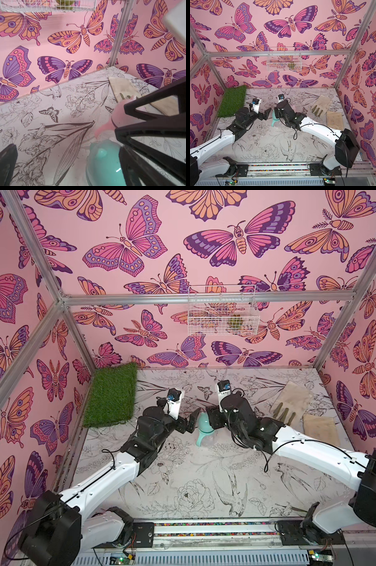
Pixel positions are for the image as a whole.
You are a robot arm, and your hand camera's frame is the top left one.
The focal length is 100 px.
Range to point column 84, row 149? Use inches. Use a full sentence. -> In this image, the depth of point column 84, row 149 is roughly 13.2 inches.
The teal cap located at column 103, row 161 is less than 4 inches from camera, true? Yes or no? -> no
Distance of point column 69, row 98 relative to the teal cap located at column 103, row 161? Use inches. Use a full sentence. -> In the real scene, the teal cap located at column 103, row 161 and point column 69, row 98 are separated by 14.5 inches, point to point.
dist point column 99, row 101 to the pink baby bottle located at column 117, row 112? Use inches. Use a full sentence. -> The 3D distance between point column 99, row 101 and the pink baby bottle located at column 117, row 112 comes to 10.4 inches.
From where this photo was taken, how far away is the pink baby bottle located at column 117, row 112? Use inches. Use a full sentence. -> The pink baby bottle located at column 117, row 112 sits 10.1 inches from the camera.
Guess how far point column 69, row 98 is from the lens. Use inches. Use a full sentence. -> Point column 69, row 98 is at a depth of 19.5 inches.
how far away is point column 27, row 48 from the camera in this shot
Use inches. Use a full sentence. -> The camera depth at point column 27, row 48 is 15.3 inches.
